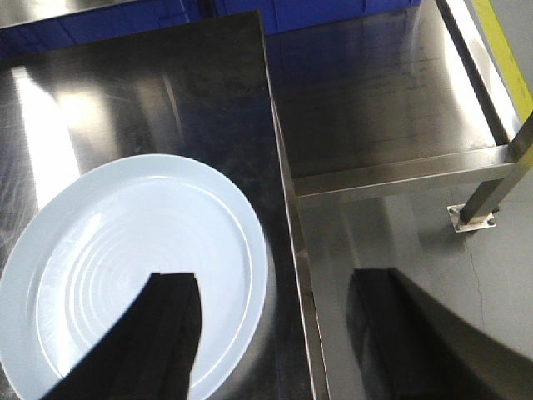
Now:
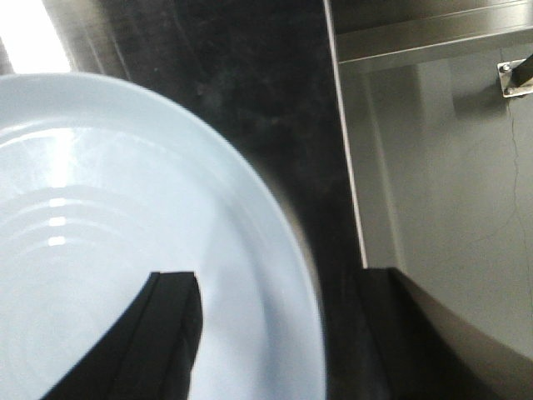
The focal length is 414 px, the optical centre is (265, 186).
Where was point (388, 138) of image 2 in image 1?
[366, 267]
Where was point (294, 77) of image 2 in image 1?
[261, 161]
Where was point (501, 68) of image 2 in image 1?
[450, 210]
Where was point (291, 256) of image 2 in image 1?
[255, 226]
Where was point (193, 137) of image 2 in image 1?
[215, 181]
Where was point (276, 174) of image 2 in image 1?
[251, 202]
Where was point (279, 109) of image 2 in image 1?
[254, 174]
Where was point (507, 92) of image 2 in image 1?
[458, 228]
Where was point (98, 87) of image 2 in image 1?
[174, 162]
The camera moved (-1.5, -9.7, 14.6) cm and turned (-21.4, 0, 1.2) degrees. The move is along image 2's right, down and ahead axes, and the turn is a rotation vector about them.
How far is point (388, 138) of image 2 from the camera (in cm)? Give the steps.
Same point in image 1: (366, 267)
Lens distortion: small
With the camera's turn undone = (366, 267) rotated by (21.4, 0, -1.2) degrees = (366, 108)
Disparity in y = 108 - 138 = -30 px
Pixels from centre = 108 - 186 = -78 px
Depth = (focal length × move down - pixels from centre × move ahead) / disparity = (414 × (-9.7) - (-78) × 14.6) / (-30) = (-4015.8 - (-1138.8)) / (-30) = -2877 / (-30) = 95.9 cm
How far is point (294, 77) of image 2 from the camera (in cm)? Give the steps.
Same point in image 1: (261, 161)
Lens distortion: small
With the camera's turn undone = (261, 161) rotated by (21.4, 0, -1.2) degrees = (258, -6)
Disparity in y = -6 - 77 = -83 px
Pixels from centre = -6 - 186 = -192 px
Depth = (focal length × move down - pixels from centre × move ahead) / disparity = (414 × (-9.7) - (-192) × 14.6) / (-83) = (-4015.8 - (-2803.2)) / (-83) = -1212.6 / (-83) = 14.6 cm
